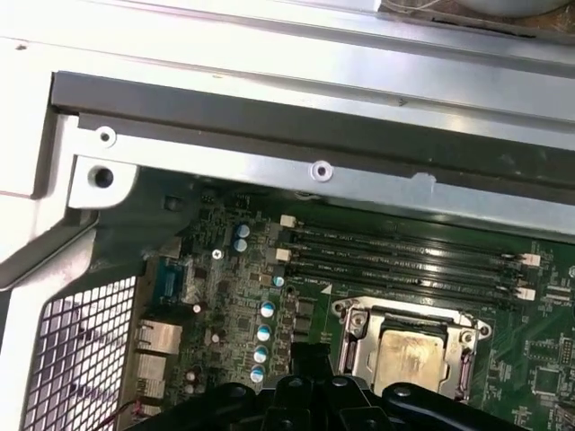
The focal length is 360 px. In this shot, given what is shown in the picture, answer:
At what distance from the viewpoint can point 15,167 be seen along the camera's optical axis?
0.266 ft

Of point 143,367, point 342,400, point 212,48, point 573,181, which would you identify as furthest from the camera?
point 212,48

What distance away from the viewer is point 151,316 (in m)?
0.204

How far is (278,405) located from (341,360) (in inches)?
5.31

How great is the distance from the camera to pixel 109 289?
16.5cm

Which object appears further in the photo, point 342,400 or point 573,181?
point 342,400

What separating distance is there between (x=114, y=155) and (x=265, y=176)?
3.5cm

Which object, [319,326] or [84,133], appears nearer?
[84,133]

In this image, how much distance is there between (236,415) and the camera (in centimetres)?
10.3

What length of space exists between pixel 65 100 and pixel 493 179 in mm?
98

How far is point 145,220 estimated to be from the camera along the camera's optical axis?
13.2 cm

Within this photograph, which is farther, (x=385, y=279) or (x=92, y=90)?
(x=385, y=279)

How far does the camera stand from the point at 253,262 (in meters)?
0.229

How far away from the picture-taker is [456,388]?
0.726ft

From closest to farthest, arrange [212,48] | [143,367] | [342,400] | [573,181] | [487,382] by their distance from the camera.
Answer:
[573,181] < [342,400] < [143,367] < [487,382] < [212,48]

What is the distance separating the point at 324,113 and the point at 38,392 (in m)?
0.134

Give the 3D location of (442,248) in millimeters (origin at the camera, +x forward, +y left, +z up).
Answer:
(225, -100, -18)

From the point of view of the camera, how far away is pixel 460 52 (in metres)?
0.253

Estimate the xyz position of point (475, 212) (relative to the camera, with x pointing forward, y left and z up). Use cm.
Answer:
(7.9, -4.3, 0.2)

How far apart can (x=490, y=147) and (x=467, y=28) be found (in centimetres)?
22.9

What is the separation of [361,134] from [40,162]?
0.241 feet

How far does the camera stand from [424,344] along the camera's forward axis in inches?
8.58

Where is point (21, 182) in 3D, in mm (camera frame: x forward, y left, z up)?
(81, 61, 8)
